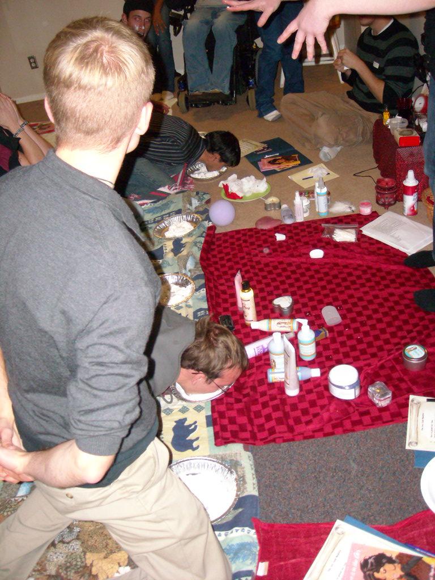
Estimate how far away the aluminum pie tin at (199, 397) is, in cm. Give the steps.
Edge pixels: (170, 388), (224, 392)
Actual span ≈ 20.2 cm
Span in pixels = sqrt((224 - 170)^2 + (392 - 388)^2) = 54 px
Focal length ≈ 480 px
Distance from the camera = focal length * actual span / span in pixels = 480 * 20.2 / 54 = 179.6 cm
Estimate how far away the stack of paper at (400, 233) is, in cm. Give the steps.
Edge pixels: (373, 220), (428, 245)
Actual span ≈ 29.6 cm
Span in pixels = sqrt((428 - 373)^2 + (245 - 220)^2) = 60 px
Distance from the camera = focal length * actual span / span in pixels = 480 * 29.6 / 60 = 236.8 cm
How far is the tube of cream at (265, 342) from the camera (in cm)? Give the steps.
Edge pixels: (246, 353), (293, 334)
Actual span ≈ 20.2 cm
Span in pixels = sqrt((293 - 246)^2 + (353 - 334)^2) = 51 px
Distance from the camera = focal length * actual span / span in pixels = 480 * 20.2 / 51 = 190.1 cm
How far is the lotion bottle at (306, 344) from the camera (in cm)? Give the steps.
Edge pixels: (304, 322), (308, 361)
Actual span ≈ 14.8 cm
Span in pixels = sqrt((308 - 304)^2 + (361 - 322)^2) = 39 px
Distance from the camera = focal length * actual span / span in pixels = 480 * 14.8 / 39 = 182.2 cm
